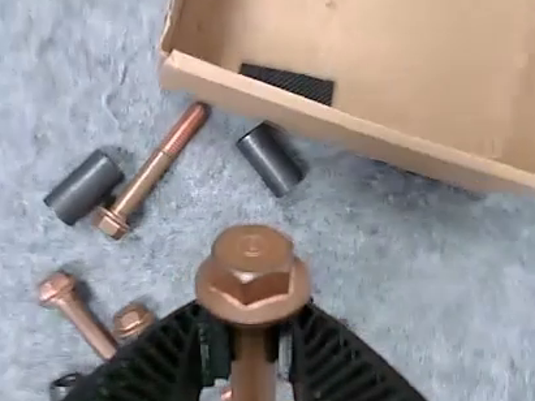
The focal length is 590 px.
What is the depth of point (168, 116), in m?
0.285
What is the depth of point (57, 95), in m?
0.274
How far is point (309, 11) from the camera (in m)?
0.302
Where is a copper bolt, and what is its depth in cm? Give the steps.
Pixel: (111, 219)
Edges: (103, 231), (209, 112)
Apparent size = sqrt((209 - 103)**2 + (231 - 112)**2) = 159 px
True size ~ 7.5 cm
Distance = focal length * true size / apparent size = 590 * 7.5 / 159 = 27.8 cm
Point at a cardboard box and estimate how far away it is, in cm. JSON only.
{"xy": [461, 25], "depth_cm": 32.0}
